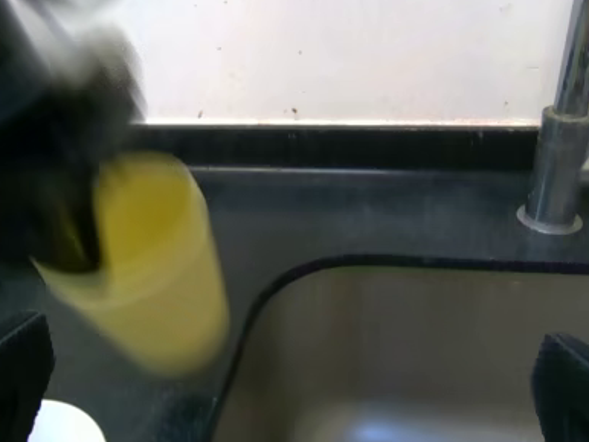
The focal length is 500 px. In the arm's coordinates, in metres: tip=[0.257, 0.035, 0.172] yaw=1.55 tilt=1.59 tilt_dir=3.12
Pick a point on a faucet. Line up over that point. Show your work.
Faucet: at (563, 124)
Spot straight below the gripper: below the picture
Error right in the picture ≈ 0.182 m
Error up in the picture ≈ 0.262 m
Picture right, in the arm's axes = (cos(yaw), sin(yaw)) = (cos(1.55), sin(1.55)) = (0.021, 1.000)
Picture up, in the arm's axes = (-sin(yaw), cos(yaw)) = (-1.000, 0.021)
Move = error right · picture right + error up · picture up = 0.182 · (0.021, 1.000) + 0.262 · (-1.000, 0.021) = (-0.258, 0.188) m
New position = tip + move = (0.257, 0.035) + (-0.258, 0.188) = (-0.001, 0.223) m
Distance to move = √((-0.258)² + 0.188²) = 0.319 m
Lined up to begin with (within 0.02 m)? 0.319 ≥ 0.02, so no
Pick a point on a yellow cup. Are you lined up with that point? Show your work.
Yellow cup: at (154, 269)
Spot straight below the gripper: below the picture
Error right in the picture ≈ -0.070 m
Error up in the picture ≈ 0.109 m
Picture right, in the arm's axes = (cos(yaw), sin(yaw)) = (cos(1.55), sin(1.55)) = (0.021, 1.000)
Picture up, in the arm's axes = (-sin(yaw), cos(yaw)) = (-1.000, 0.021)
Move = error right · picture right + error up · picture up = -0.070 · (0.021, 1.000) + 0.109 · (-1.000, 0.021) = (-0.110, -0.068) m
New position = tip + move = (0.257, 0.035) + (-0.110, -0.068) = (0.147, -0.033) m
Distance to move = √((-0.110)² + (-0.068)²) = 0.129 m
Lined up (within 0.02 m)? 0.129 ≥ 0.02, so no
